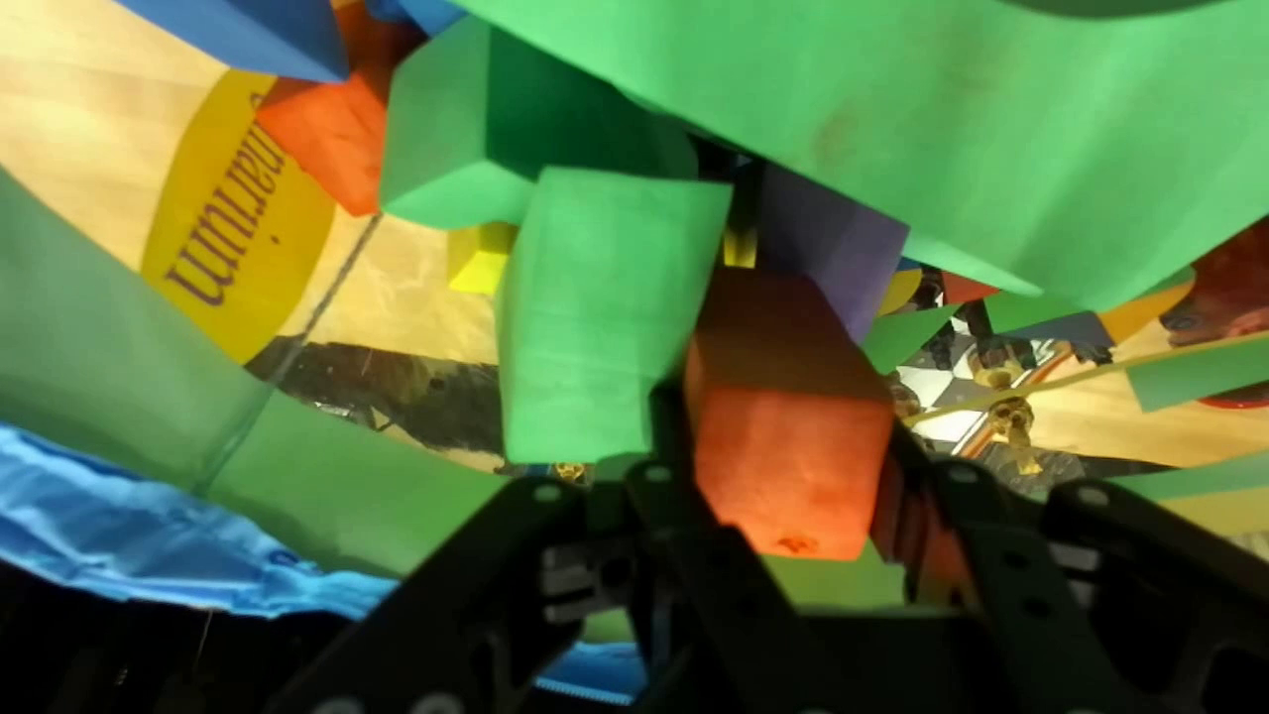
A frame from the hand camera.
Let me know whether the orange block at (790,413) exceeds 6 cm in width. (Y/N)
N.
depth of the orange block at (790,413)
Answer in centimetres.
14.0 cm.
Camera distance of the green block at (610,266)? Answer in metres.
0.143 m.
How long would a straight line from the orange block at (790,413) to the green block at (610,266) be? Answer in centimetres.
4.5 cm.
